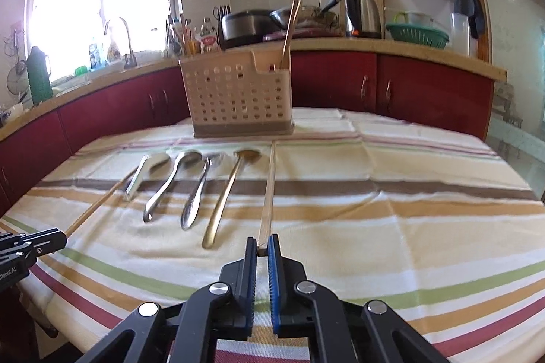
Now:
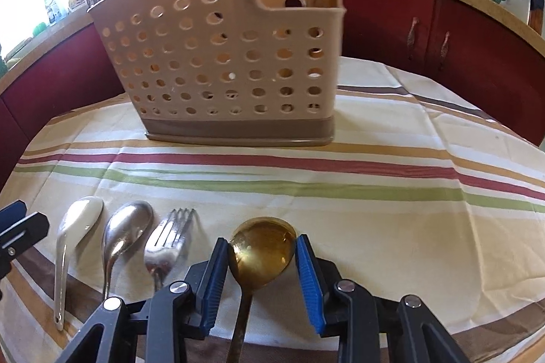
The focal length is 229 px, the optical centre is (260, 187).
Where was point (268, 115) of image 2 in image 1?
[260, 119]
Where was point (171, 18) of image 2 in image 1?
[222, 74]
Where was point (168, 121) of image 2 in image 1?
[210, 125]
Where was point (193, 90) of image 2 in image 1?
[227, 107]
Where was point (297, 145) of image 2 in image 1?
[273, 134]
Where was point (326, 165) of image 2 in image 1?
[286, 139]
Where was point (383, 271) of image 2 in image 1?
[310, 161]
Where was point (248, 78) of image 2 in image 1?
[252, 102]
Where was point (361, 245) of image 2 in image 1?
[300, 156]
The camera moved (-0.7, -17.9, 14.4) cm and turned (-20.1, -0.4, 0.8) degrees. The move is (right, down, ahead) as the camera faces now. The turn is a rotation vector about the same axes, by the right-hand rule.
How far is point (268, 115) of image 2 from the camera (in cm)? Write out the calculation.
In image 1: (260, 119)
Lens distortion: small
Corrected for the turn = (260, 119) rotated by (20.1, 0.4, -0.8) degrees = (260, 17)
Disparity in y = 17 - 115 = -98 px
Pixels from centre = 17 - 187 = -170 px
Depth = (focal length * move down - pixels from centre * move ahead) / disparity = (229 * (-17.9) - (-170) * 14.4) / (-98) = (-4099.1 - (-2448)) / (-98) = -1651.1 / (-98) = 16.8 cm
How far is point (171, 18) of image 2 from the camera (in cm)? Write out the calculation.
In image 1: (222, 74)
Lens distortion: too large to triangulate
Depth by eye ≈ 10.5 cm
